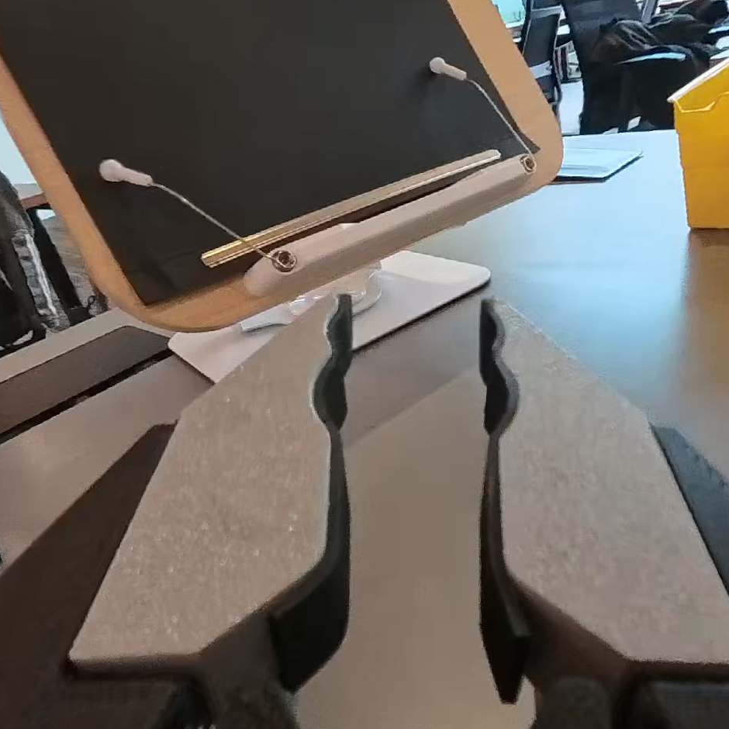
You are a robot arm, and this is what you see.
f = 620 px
What's the straight distance from the surface at (95, 455) over to the surface at (576, 625), in inches? Roughly is fine. approximately 14 in
I need to know which of the surface at (95, 455) and the surface at (53, 656) is farther from the camera. the surface at (95, 455)
how about the surface at (78, 596), is it farther than 4 in from the camera
Return a boolean. false
In this picture, how far from the camera is the surface at (247, 503), in inches? Roughly is fine. approximately 3 in
depth of the surface at (513, 374)
In inches, please. Roughly is fine. approximately 4 in
Along the viewing direction, how far away is the surface at (704, 394), in inches? Roughly is fine. approximately 11 in
